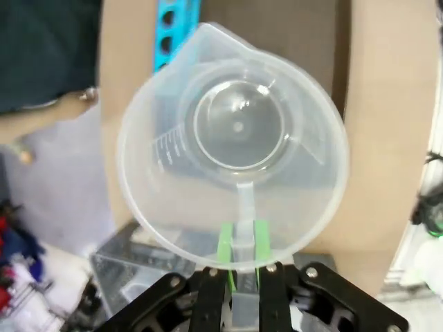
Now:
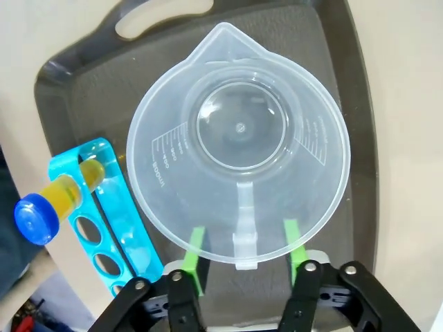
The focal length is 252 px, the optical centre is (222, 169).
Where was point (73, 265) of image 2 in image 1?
[114, 81]
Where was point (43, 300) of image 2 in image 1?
[21, 206]
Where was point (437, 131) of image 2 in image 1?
[401, 56]
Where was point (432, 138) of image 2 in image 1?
[397, 58]
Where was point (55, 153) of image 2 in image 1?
out of view
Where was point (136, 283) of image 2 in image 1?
on the gripper
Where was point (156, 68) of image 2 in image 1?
out of view
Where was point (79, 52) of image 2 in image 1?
out of view
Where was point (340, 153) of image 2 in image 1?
on the gripper
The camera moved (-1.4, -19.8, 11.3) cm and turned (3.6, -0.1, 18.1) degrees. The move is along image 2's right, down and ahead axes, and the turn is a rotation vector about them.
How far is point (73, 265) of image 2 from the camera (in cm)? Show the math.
Same point in image 1: (114, 81)
Lens distortion: too large to triangulate
Depth by eye ≈ 29.3 cm
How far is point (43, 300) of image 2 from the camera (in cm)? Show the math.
Same point in image 1: (21, 206)
Lens distortion: too large to triangulate
Depth by eye ≈ 178.3 cm
